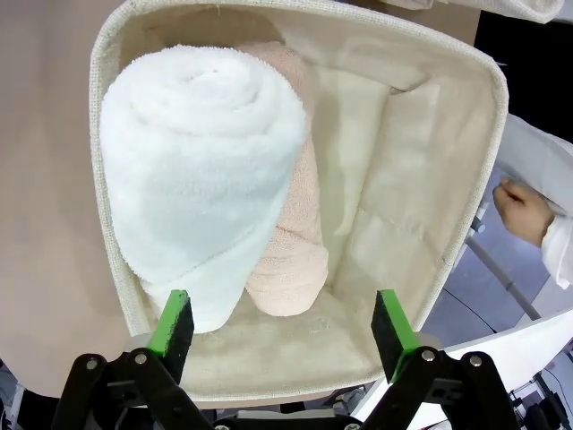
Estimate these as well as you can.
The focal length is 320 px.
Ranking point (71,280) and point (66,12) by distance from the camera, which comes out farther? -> point (71,280)
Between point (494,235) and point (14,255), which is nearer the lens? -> point (14,255)
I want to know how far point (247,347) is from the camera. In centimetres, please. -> 28.3 cm
